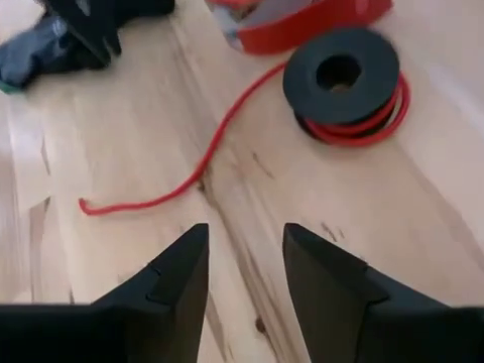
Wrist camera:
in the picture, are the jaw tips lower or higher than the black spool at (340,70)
Lower.
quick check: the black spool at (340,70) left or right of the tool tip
Right.
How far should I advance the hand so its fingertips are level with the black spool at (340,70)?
124 millimeters.
